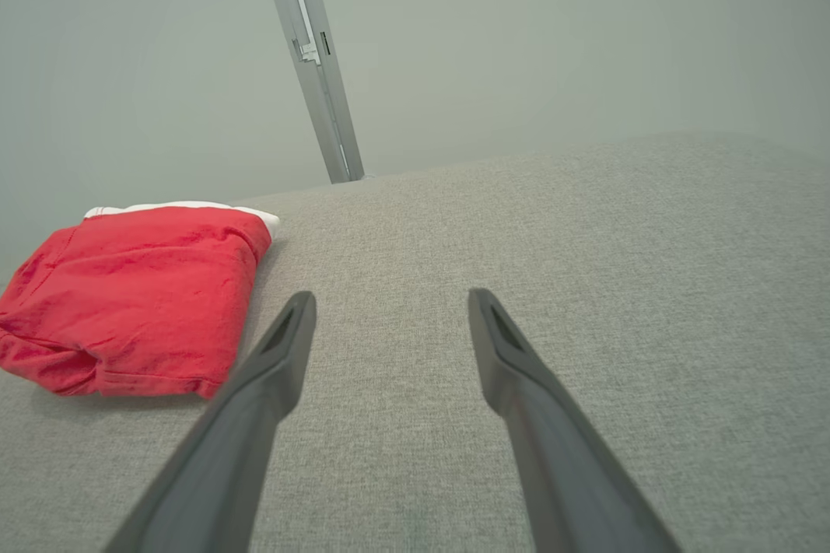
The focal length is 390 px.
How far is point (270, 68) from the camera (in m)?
0.677
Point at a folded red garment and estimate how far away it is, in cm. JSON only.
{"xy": [130, 305], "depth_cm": 22.6}
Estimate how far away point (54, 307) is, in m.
0.230
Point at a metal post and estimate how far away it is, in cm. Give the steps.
Location: (320, 86)
Edges: (302, 90), (341, 80)
Size in the image = √((341 - 302)² + (90 - 80)²) = 40 px
Real size ≈ 7.3 cm
Depth = focal length × real size / size in the image = 390 × 7.3 / 40 = 71.2 cm
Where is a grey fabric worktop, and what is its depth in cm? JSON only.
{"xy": [618, 250], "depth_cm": 25.3}
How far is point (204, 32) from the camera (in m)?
0.650
